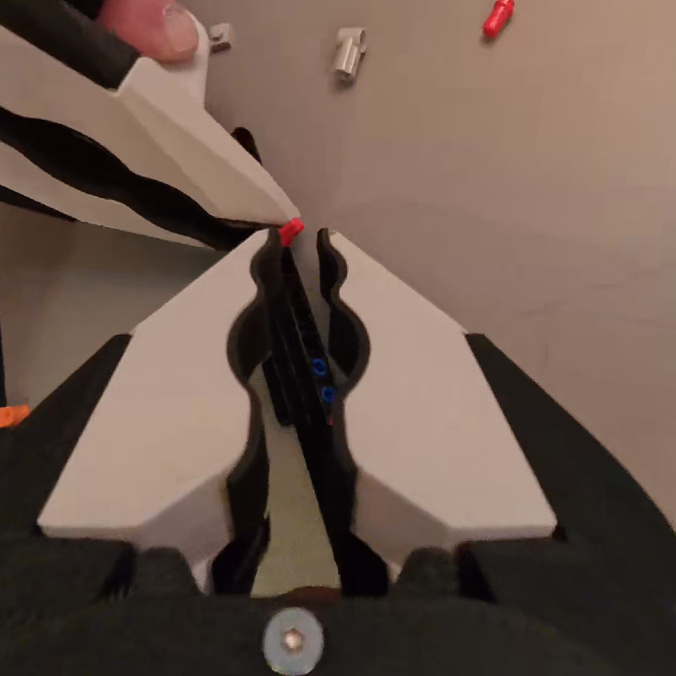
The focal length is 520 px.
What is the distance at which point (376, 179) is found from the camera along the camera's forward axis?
0.522 feet

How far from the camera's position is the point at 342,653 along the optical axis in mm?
53

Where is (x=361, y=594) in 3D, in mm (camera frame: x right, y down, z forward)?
(6, 70, 153)

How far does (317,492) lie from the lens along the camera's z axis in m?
0.160

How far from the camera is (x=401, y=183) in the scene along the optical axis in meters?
0.156

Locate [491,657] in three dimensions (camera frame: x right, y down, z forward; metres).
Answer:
(0.014, 0.029, 0.053)

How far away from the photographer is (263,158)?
0.573 ft

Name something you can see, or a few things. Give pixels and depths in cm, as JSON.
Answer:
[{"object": "ribbed grey connector", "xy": [349, 53], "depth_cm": 15.6}, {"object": "loose red pin", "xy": [498, 16], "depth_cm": 14.2}, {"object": "beam", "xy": [301, 335], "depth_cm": 16.1}, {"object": "table", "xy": [617, 201], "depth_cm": 13.5}]

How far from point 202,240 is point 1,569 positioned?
0.109 meters

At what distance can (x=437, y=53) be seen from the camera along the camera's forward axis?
0.153 metres

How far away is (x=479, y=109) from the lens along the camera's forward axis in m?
0.148

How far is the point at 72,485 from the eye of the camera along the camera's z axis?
0.068 m
